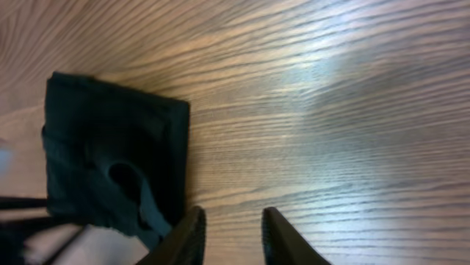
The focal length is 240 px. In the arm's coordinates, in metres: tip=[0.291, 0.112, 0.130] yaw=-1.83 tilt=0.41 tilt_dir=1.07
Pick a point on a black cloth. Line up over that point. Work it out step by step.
Black cloth: at (114, 129)
Going straight down, the gripper lands at: (294, 124)
Gap right in the picture ≈ -0.201 m
Gap up in the picture ≈ -0.026 m
Picture right, in the arm's axes = (cos(yaw), sin(yaw)) = (cos(-1.83), sin(-1.83)) = (-0.256, -0.967)
Picture up, in the arm's axes = (-sin(yaw), cos(yaw)) = (0.967, -0.256)
Move = gap right * picture right + gap up * picture up = -0.201 * (-0.256, -0.967) + (-0.026) * (0.967, -0.256) = (0.026, 0.201) m
Goal = tip + move = (0.291, 0.112) + (0.026, 0.201) = (0.317, 0.313) m
Length of the move = sqrt(0.026^2 + 0.201^2) = 0.203 m
Lined up before the move (within 0.02 m)? 0.203 >= 0.02, so no
